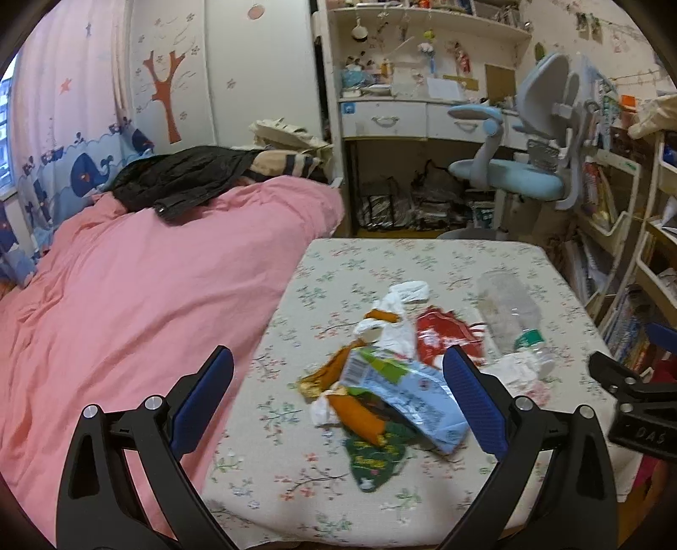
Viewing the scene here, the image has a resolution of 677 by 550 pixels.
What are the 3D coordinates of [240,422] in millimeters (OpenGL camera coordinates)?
(-95, -146, -217)

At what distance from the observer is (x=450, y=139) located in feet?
3.493

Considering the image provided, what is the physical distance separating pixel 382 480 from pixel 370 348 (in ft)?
0.391

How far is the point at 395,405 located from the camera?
7.58 inches

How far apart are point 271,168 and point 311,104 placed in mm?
529

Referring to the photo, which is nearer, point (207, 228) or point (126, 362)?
point (126, 362)

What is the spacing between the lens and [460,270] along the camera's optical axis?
1.357 feet

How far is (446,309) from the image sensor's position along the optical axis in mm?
340

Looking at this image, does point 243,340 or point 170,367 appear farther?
point 243,340

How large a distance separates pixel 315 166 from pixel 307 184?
159mm

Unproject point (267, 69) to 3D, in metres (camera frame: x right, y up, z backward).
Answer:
(-0.329, 0.980, -0.922)

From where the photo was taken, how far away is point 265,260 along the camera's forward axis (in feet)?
1.447

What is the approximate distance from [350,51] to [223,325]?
1.762 m

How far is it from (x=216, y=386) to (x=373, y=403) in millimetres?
162

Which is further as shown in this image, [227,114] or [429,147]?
[429,147]

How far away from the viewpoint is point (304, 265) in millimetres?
454

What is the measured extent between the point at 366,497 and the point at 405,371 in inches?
4.53

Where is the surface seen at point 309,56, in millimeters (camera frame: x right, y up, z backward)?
(-123, 998, -875)

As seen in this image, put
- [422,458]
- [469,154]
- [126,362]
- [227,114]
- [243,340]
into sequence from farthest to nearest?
[469,154] > [227,114] > [243,340] > [126,362] > [422,458]

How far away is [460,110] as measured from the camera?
56.6 centimetres

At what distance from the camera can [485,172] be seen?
2.033ft

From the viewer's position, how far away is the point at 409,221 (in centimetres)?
150.3

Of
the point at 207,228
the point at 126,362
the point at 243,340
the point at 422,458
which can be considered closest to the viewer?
the point at 422,458
